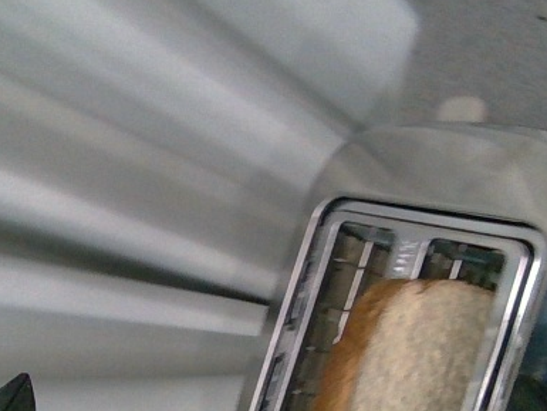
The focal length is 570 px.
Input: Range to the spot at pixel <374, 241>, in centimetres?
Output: 28.7
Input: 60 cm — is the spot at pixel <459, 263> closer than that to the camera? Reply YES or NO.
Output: YES
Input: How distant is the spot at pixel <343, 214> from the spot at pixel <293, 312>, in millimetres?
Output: 57
